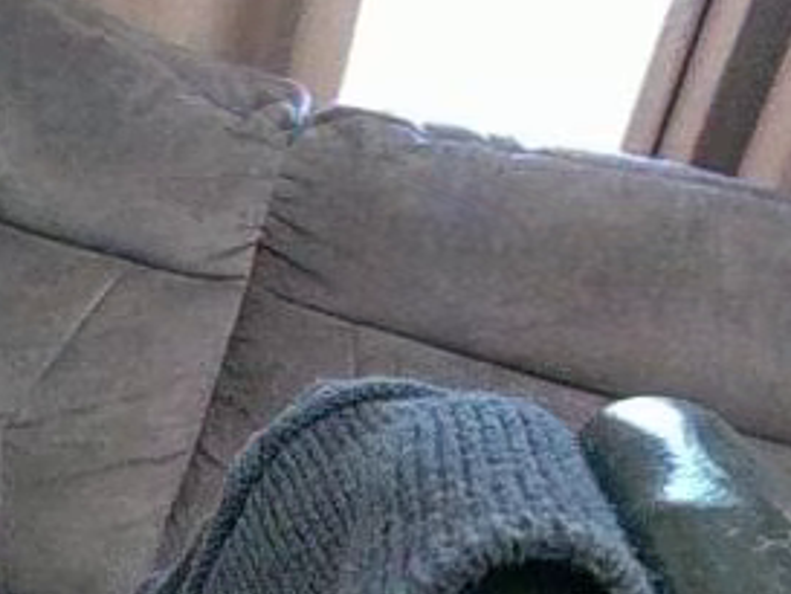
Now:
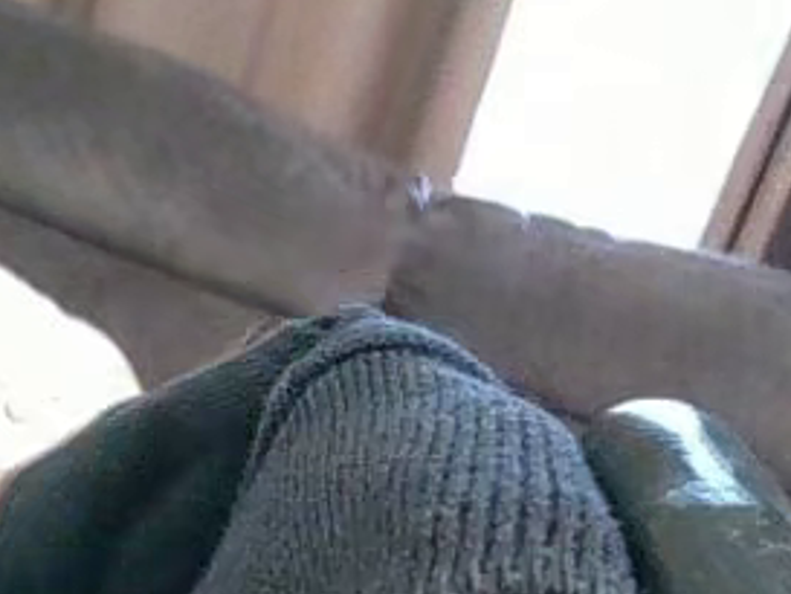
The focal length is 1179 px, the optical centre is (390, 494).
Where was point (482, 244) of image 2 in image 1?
[371, 163]
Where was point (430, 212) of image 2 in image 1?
[308, 130]
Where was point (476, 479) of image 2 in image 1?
moved
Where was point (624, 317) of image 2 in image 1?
[538, 239]
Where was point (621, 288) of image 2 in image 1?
[533, 205]
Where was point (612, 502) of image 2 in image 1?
on the gripper
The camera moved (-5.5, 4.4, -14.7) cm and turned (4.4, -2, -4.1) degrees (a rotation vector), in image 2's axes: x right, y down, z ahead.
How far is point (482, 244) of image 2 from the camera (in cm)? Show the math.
Match in image 1: (371, 163)
Lens distortion: small
Corrected for the turn = (371, 163) rotated by (-4.4, 2, 4.1) degrees = (432, 260)
Shift in x = 432 − 482 = -50 px
Pixels from centre = 432 − 390 = 42 px
Depth = (focal length × move right − pixels from centre × move ahead) ÷ shift = (1179 × (-5.5) − 42 × (-14.7)) ÷ (-50) = (-6484.5 − (-617.4)) ÷ (-50) = -5867.1 ÷ (-50) = 117.3 cm
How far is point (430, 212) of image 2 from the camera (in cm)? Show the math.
Match in image 1: (308, 130)
Lens distortion: small
Corrected for the turn = (308, 130) rotated by (-4.4, 2, 4.1) degrees = (373, 224)
Shift in x = 373 − 430 = -57 px
Pixels from centre = 373 − 390 = -17 px
Depth = (focal length × move right − pixels from centre × move ahead) ÷ shift = (1179 × (-5.5) − (-17) × (-14.7)) ÷ (-57) = (-6484.5 − 249.9) ÷ (-57) = -6734.4 ÷ (-57) = 118.1 cm
